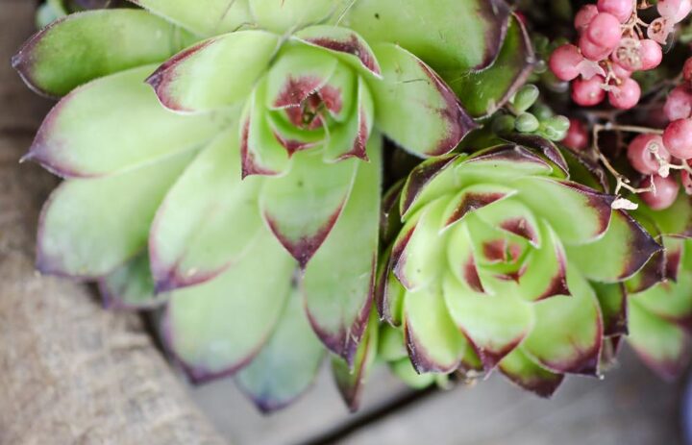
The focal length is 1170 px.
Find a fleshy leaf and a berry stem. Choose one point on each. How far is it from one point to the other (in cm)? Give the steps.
Fleshy leaf: at (347, 263), depth ~ 19.5 cm
Berry stem: at (606, 161), depth ~ 18.7 cm
Offset across the image ~ 4.5 cm
Depth offset = 19.5 - 18.7 = 0.8 cm
Straight-line distance = sqrt(offset across the image**2 + depth offset**2) = sqrt(4.5**2 + 0.8**2) = 4.6 cm
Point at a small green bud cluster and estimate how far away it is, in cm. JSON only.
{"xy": [531, 116], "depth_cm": 18.5}
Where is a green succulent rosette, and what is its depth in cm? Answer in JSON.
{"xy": [506, 266], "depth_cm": 19.8}
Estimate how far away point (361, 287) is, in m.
0.190
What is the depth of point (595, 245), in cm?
19.2
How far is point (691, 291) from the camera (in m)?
0.214
